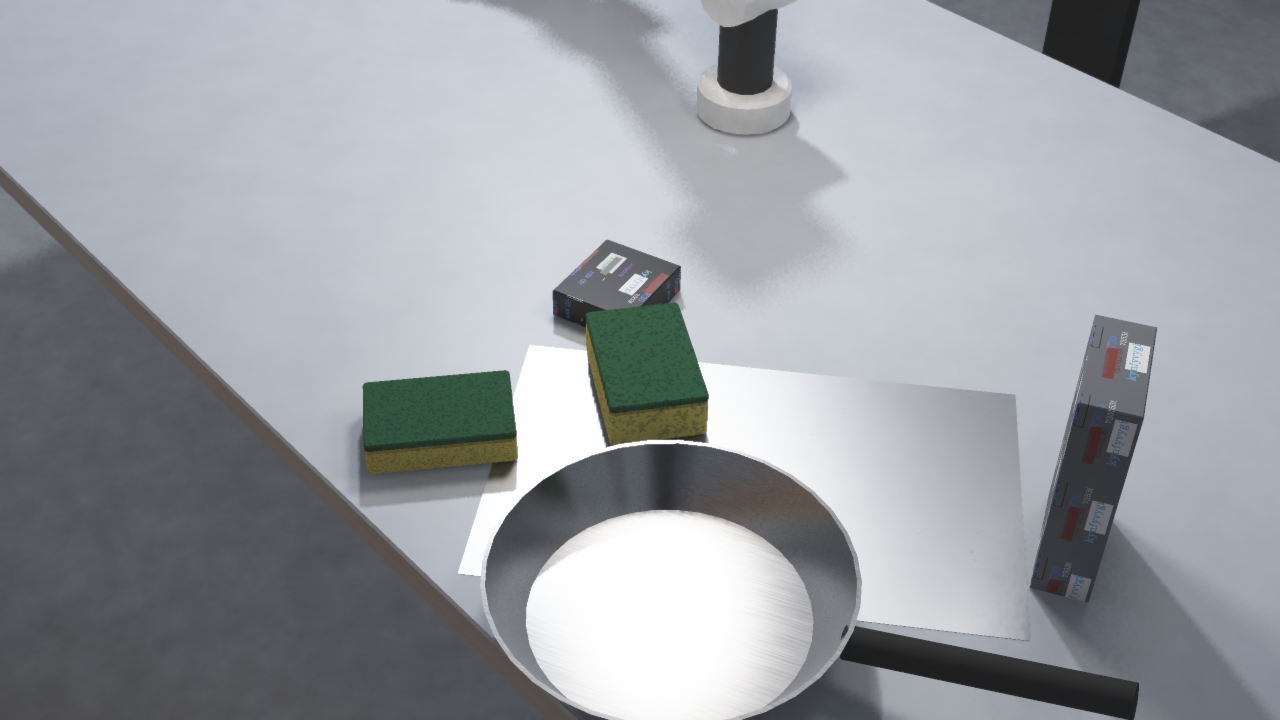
Input: Which one's nearer, the box at (615, 283) or the pan at (707, 593)?
Output: pan
Input: When you look at this photo, can you tell me which of the two, the spot at pixel (1136, 8) or the spot at pixel (741, 461), is positioned farther away from the camera that took it?
Output: spot at pixel (1136, 8)
Input: If I'm looking through this camera, how far away is the spot at pixel (791, 494) (m)? A rough figure will do.
Output: 1.0
